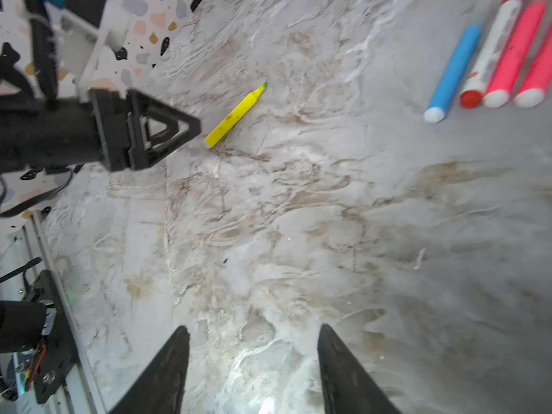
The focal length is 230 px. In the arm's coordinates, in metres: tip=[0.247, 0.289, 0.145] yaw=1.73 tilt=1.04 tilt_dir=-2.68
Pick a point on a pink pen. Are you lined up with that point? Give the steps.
Pink pen: pixel (505, 76)
Spot straight below the gripper: (320, 338)
Offset right in the picture ≈ 0.185 m
Offset up in the picture ≈ 0.178 m
Picture right, in the arm's axes = (cos(yaw), sin(yaw)) = (cos(1.73), sin(1.73)) = (-0.159, 0.987)
Picture up, in the arm's axes = (-sin(yaw), cos(yaw)) = (-0.987, -0.159)
Move = offset right × picture right + offset up × picture up = 0.185 × (-0.159, 0.987) + 0.178 × (-0.987, -0.159) = (-0.205, 0.154) m
Target = tip + move = (0.247, 0.289) + (-0.205, 0.154) = (0.042, 0.443) m
Distance to move = √((-0.205)² + 0.154²) = 0.256 m
Lined up (within 0.02 m)? 0.256 ≥ 0.02, so no
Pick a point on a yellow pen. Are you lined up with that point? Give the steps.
Yellow pen: pixel (241, 109)
Spot straight below the gripper: (320, 338)
Offset right in the picture ≈ -0.068 m
Offset up in the picture ≈ 0.271 m
Picture right, in the arm's axes = (cos(yaw), sin(yaw)) = (cos(1.73), sin(1.73)) = (-0.159, 0.987)
Picture up, in the arm's axes = (-sin(yaw), cos(yaw)) = (-0.987, -0.159)
Move = offset right × picture right + offset up × picture up = -0.068 × (-0.159, 0.987) + 0.271 × (-0.987, -0.159) = (-0.257, -0.110) m
Target = tip + move = (0.247, 0.289) + (-0.257, -0.110) = (-0.010, 0.179) m
Distance to move = √((-0.257)² + (-0.110)²) = 0.280 m
Lined up (within 0.02 m)? 0.280 ≥ 0.02, so no
